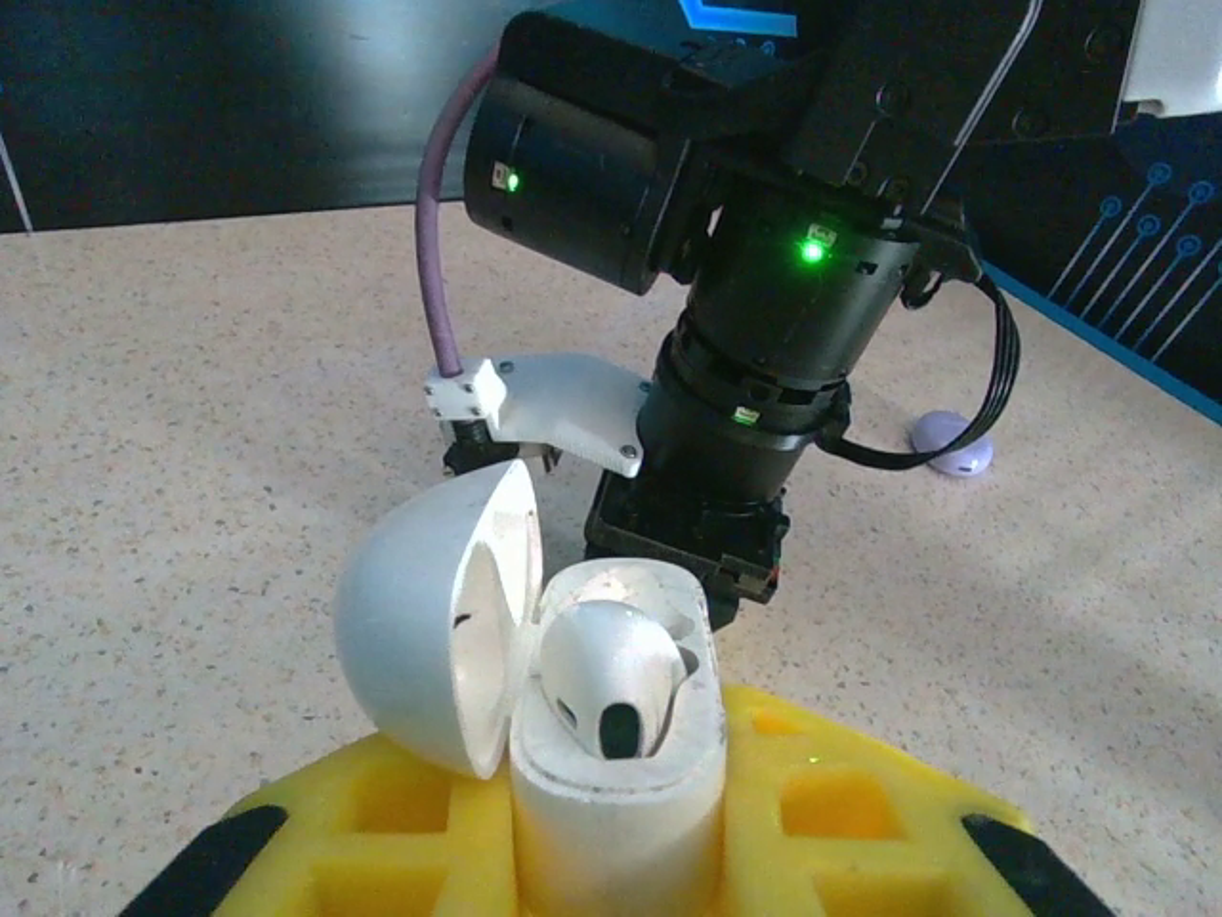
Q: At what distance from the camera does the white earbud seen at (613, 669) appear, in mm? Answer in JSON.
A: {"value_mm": 65}
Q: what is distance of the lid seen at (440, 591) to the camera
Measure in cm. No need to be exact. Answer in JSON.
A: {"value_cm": 6}
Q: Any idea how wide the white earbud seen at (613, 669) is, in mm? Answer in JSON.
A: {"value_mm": 13}
